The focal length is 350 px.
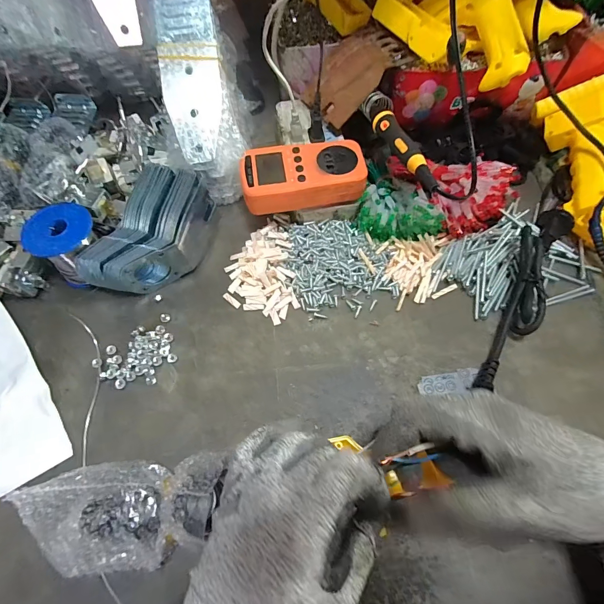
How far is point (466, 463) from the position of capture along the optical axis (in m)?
0.211

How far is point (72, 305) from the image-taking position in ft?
1.173

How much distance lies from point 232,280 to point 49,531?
0.792ft

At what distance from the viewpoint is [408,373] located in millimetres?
326

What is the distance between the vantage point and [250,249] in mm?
372

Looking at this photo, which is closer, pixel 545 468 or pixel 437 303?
pixel 545 468

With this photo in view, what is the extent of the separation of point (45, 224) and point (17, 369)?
13.7 cm

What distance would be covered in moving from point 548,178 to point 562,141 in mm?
47

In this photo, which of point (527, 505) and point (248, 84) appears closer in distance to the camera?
point (527, 505)

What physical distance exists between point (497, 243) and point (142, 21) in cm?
45.0

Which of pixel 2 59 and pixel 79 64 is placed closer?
pixel 2 59

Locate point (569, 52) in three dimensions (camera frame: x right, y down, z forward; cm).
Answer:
(31.3, -29.2, 40.4)

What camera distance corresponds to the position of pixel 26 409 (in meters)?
0.301

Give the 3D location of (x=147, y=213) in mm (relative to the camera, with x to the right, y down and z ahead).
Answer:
(-153, -87, 341)

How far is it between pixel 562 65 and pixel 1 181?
0.656m

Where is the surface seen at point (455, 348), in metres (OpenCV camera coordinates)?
(0.149, 0.046, 0.336)

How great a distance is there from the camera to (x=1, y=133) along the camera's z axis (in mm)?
401

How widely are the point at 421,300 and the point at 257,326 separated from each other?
0.560 ft

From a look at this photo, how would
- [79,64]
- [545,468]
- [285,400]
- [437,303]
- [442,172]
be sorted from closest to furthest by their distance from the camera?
[545,468]
[285,400]
[437,303]
[442,172]
[79,64]

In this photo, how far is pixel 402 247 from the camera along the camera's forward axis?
1.224 ft

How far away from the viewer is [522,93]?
0.428 metres

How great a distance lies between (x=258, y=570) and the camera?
152 millimetres

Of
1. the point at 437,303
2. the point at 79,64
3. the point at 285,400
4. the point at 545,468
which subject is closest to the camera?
the point at 545,468
